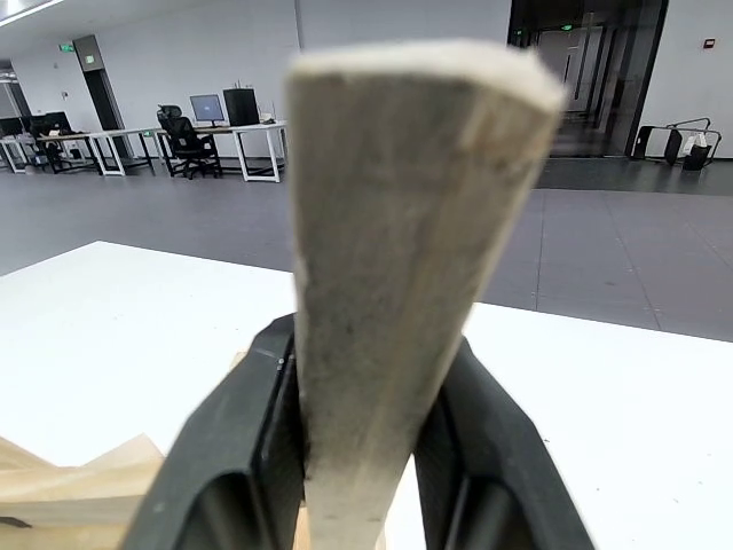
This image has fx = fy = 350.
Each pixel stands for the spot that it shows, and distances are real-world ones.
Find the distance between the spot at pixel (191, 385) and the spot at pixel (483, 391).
10.7 inches
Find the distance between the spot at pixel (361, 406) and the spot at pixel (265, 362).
0.8 inches
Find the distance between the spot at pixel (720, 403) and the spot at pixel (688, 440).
1.8 inches
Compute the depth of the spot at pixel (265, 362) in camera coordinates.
2.5 inches
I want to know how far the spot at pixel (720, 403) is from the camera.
8.8 inches
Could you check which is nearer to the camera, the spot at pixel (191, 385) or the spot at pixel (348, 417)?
the spot at pixel (348, 417)
